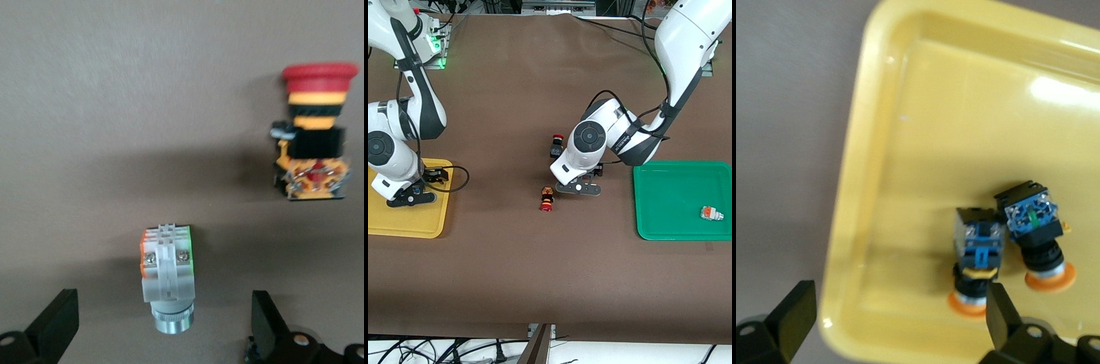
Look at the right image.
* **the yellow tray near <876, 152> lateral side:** Left
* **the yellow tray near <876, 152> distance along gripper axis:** 5.4 centimetres
